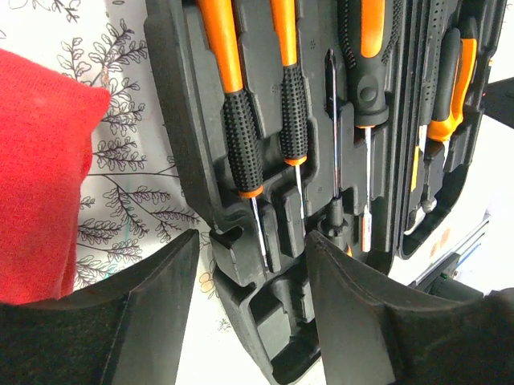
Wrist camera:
Would the larger screwdriver at 368,22 remain out ahead of the end effector after it moves 4.6cm forward? Write 1 for yes and 0 for no.
1

How much lateral travel brings the tool tip in line with the tool case at 268,305?
0.9cm to the right

Left or right of the claw is the larger screwdriver at 368,22?
Right

What is the remaining forward travel for the fingers to reach the slim screwdriver at 245,160?
About 1.0cm

